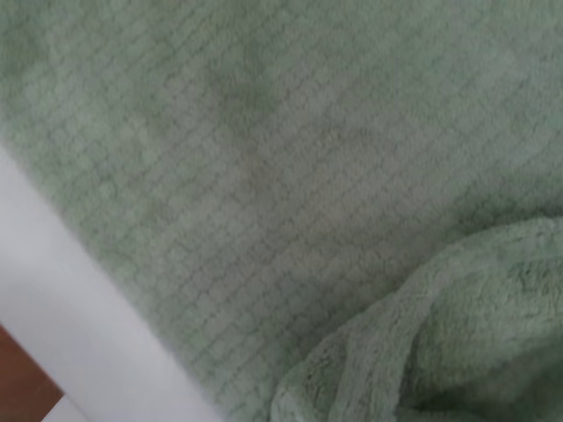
From the look of it, the flat ribbed cloth seen at (265, 176) is 10 inches from the camera.
The spot at (513, 209) sits 10 inches from the camera.
The spot at (375, 270) has a depth from the camera of 9 inches.
Taking depth into account, the spot at (436, 119) and the flat ribbed cloth seen at (265, 176) are 3 inches apart.
